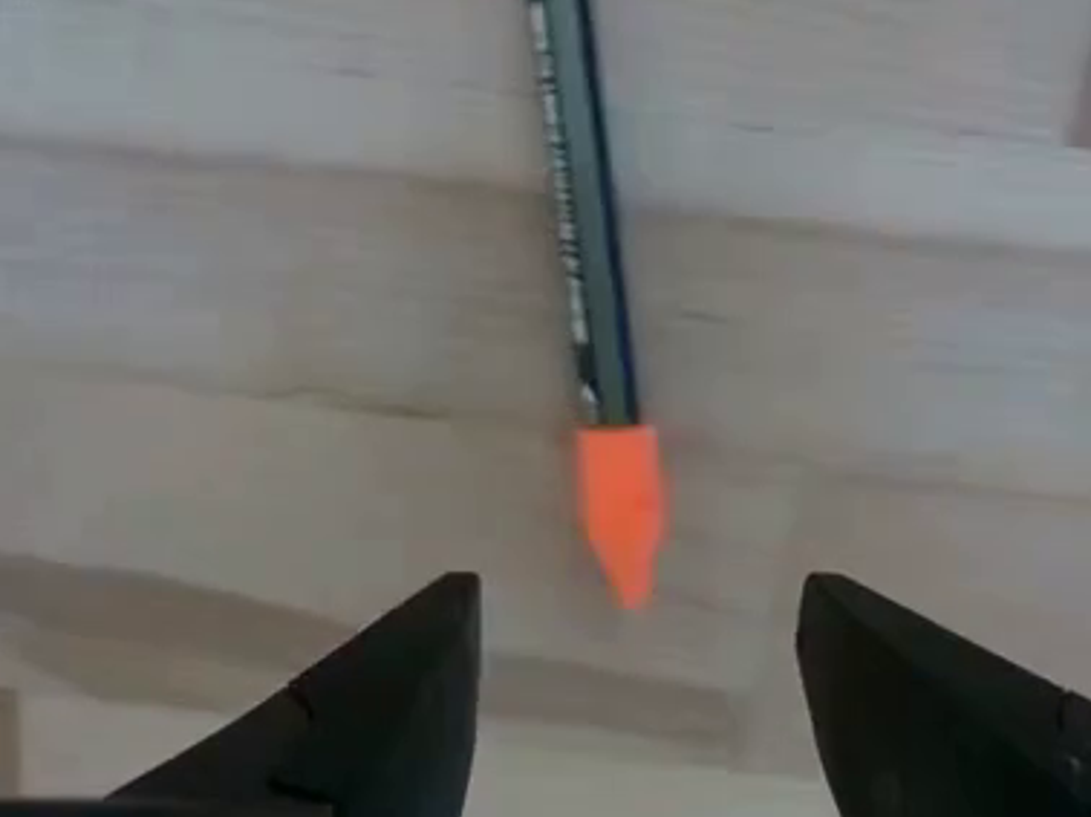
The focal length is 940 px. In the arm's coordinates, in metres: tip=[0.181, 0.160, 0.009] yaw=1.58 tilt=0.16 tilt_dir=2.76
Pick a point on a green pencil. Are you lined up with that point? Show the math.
Green pencil: pixel (572, 203)
Where the gripper would land: (613, 572)
Error right in the picture ≈ -0.006 m
Error up in the picture ≈ 0.049 m
Picture right, in the arm's axes = (cos(yaw), sin(yaw)) = (cos(1.58), sin(1.58)) = (-0.009, 1.000)
Picture up, in the arm's axes = (-sin(yaw), cos(yaw)) = (-1.000, -0.009)
Move = error right × picture right + error up × picture up = -0.006 × (-0.009, 1.000) + 0.049 × (-1.000, -0.009) = (-0.049, -0.006) m
Goal = tip + move = (0.181, 0.160) + (-0.049, -0.006) = (0.132, 0.154) m
Length of the move = √((-0.049)² + (-0.006)²) = 0.049 m
Lined up (within 0.02 m)? 0.049 ≥ 0.02, so no
